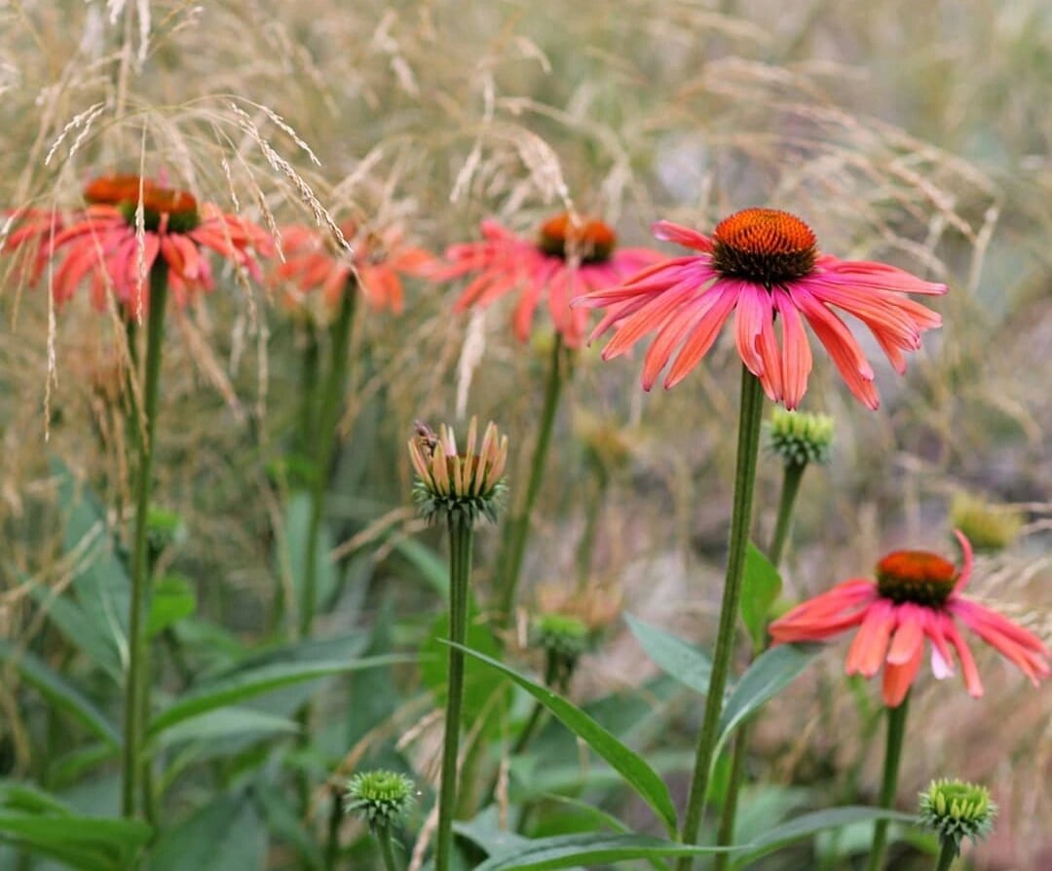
The overall length of the pink coneflower at (759, 293) works out to 95 millimetres.
As for the pink coneflower at (759, 293) and the green flower stem at (142, 552), the farther away is the green flower stem.
Between the green leaf at (255, 687) and the coneflower center cone at (764, 246), the nearer to the camera turns out to be the coneflower center cone.
The physical width of the green flower stem at (142, 552) comes out to 4 millimetres.
For the coneflower center cone at (764, 246), the width is 28 millimetres.
